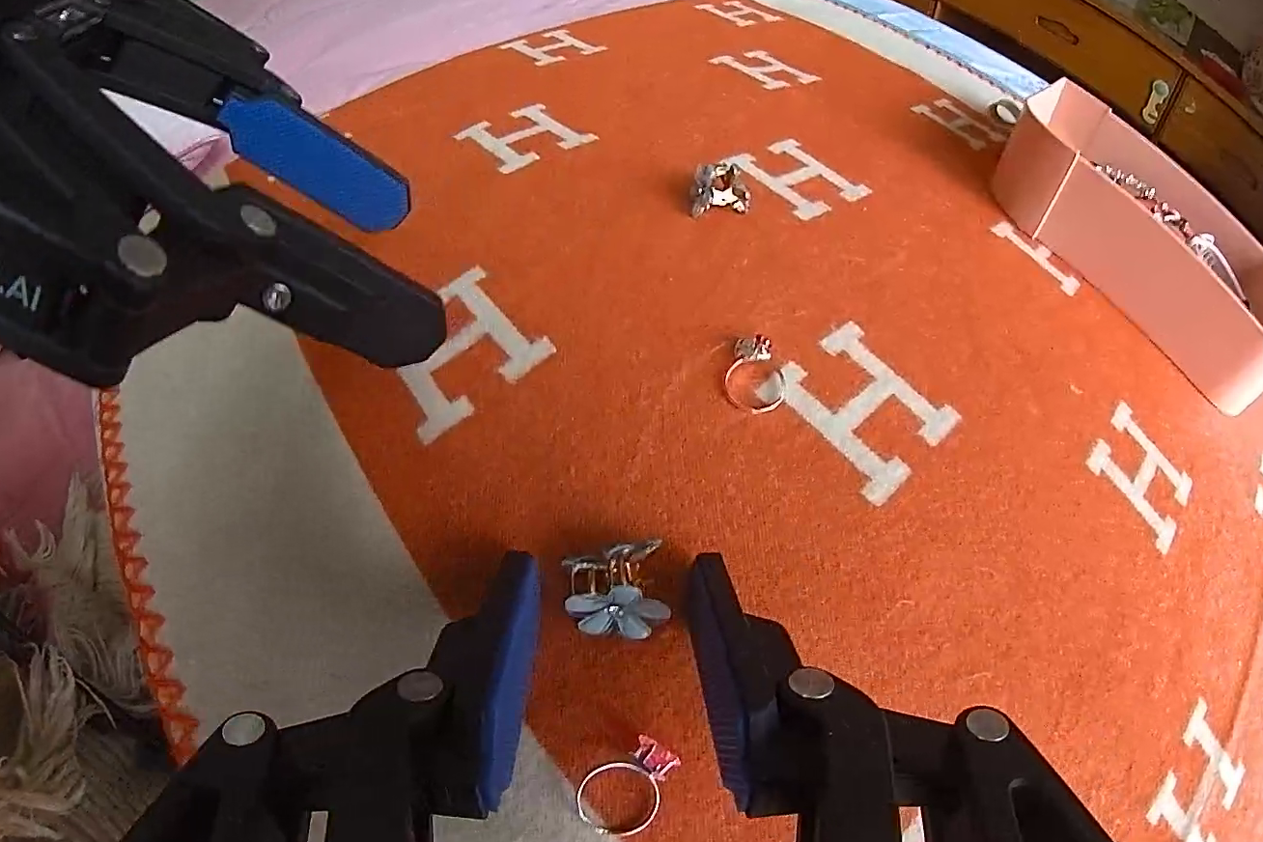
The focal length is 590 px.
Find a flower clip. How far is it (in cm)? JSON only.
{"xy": [616, 605], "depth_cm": 11.8}
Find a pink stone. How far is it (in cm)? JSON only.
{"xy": [621, 792], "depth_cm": 10.3}
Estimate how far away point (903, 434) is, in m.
0.15
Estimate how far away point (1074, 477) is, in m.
0.14
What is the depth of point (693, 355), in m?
0.16
